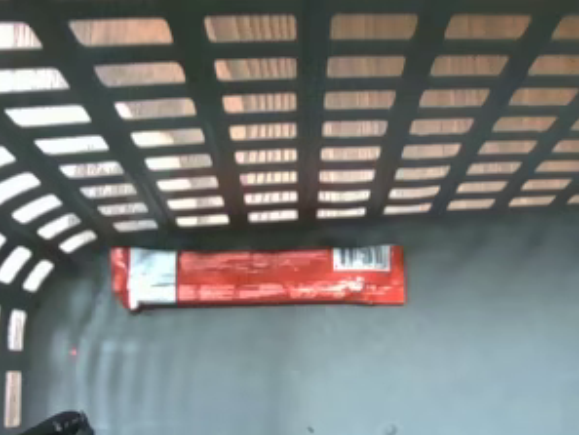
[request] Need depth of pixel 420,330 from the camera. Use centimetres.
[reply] about 34.8 cm
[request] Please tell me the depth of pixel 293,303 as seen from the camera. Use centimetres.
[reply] about 35.0 cm
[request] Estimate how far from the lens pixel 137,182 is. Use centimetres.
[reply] about 29.3 cm
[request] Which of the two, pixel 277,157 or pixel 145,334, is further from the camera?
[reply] pixel 145,334
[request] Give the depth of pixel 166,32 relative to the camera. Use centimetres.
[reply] about 18.8 cm
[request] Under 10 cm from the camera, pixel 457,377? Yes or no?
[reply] no
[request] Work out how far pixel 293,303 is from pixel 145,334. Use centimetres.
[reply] about 7.9 cm
